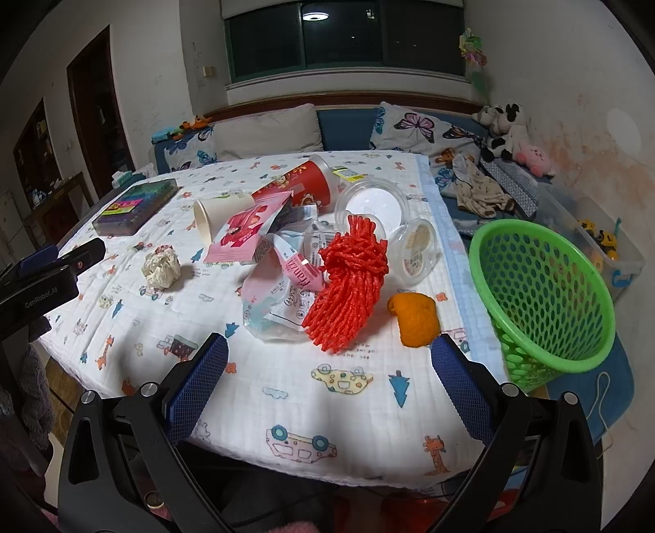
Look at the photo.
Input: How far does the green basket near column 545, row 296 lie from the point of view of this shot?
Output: 34.2 centimetres.
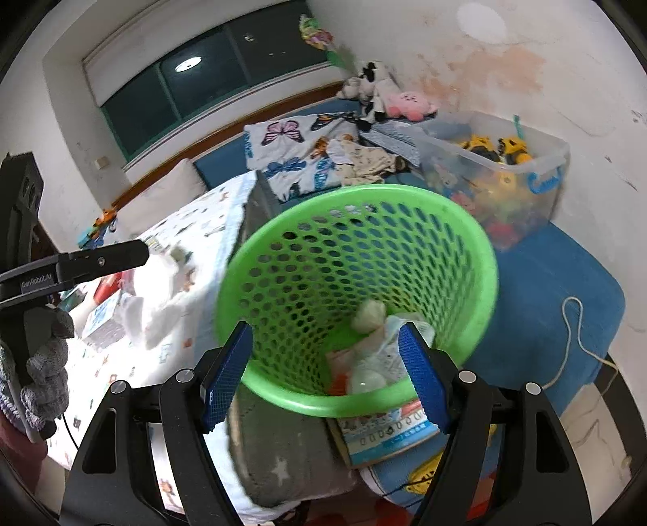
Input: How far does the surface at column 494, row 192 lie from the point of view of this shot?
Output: 45.4 centimetres.
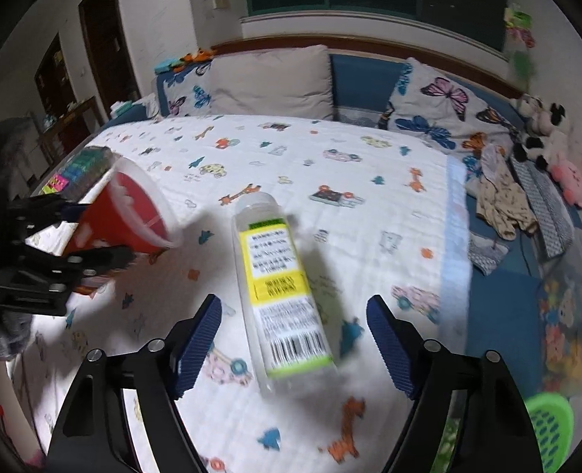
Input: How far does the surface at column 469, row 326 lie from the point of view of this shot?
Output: 39.8 centimetres.
